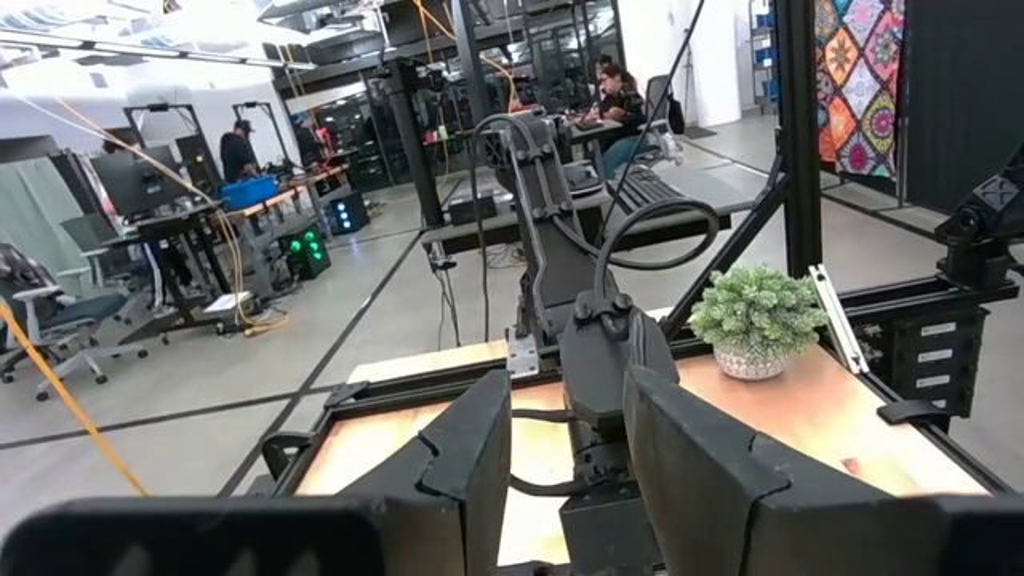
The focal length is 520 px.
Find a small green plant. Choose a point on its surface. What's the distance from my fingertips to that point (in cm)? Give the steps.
Where the fingertips would meet: at (564, 384), depth ~ 11.0 cm
Small green plant: at (759, 314), depth ~ 61.7 cm
Ahead = object depth - fingertip depth = 61.7 - 11.0 = 50.7 cm
Right of the fingertips ~ 28.0 cm
Down from the fingertips ~ 0.6 cm
Distance = sqrt(ahead**2 + right**2 + down**2) = sqrt(50.7**2 + 28.0**2 + 0.6**2) = 57.9 cm
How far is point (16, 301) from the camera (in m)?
3.421
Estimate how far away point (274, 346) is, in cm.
354.7
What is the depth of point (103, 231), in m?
3.950
